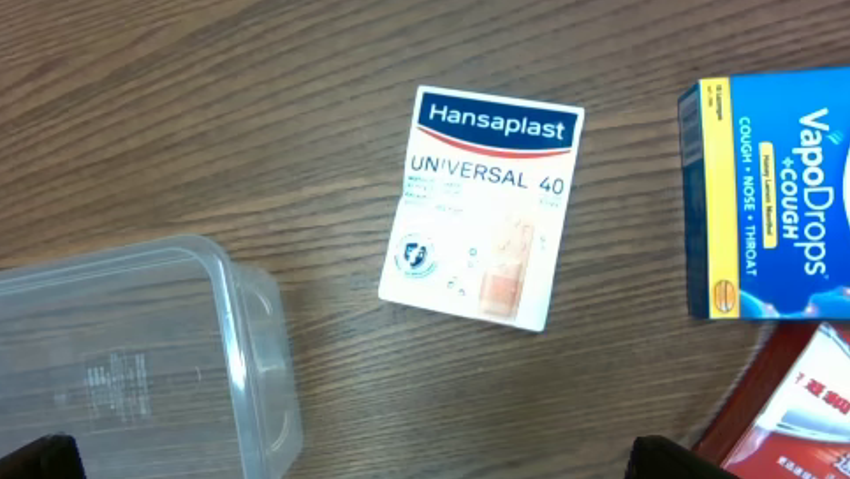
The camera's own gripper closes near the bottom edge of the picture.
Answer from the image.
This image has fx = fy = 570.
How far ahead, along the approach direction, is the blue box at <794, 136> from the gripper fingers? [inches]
7.1 in.

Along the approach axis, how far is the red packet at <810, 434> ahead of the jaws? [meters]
0.121 m.

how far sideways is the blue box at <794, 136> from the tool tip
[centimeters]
19.9 cm to the right.

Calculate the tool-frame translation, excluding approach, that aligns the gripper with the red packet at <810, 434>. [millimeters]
201 mm to the right, 100 mm down.

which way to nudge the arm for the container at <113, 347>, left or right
Left.

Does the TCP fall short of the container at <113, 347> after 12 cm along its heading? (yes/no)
Yes.

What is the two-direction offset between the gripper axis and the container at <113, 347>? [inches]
5.5 in to the left, 4.7 in down.

